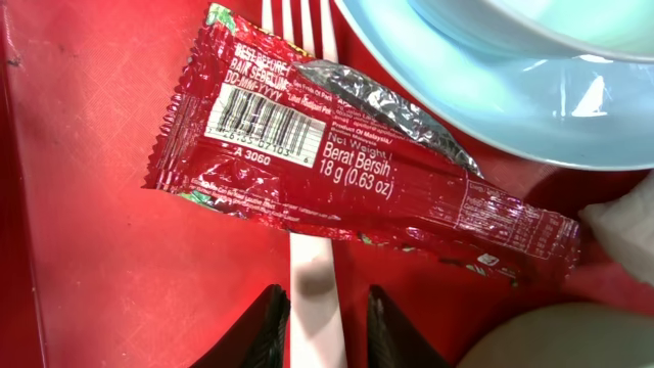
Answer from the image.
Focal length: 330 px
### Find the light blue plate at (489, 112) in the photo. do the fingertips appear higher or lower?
lower

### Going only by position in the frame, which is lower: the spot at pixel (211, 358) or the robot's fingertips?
the spot at pixel (211, 358)

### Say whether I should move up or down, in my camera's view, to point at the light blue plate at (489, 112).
up

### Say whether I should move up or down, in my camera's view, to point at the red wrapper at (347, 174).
up

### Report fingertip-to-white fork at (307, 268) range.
around 0.018 m

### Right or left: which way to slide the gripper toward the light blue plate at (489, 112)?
right

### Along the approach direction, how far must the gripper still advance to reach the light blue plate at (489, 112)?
around 0.032 m

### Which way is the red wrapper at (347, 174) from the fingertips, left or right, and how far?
right: 0.007 m

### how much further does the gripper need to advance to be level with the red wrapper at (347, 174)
around 0.018 m

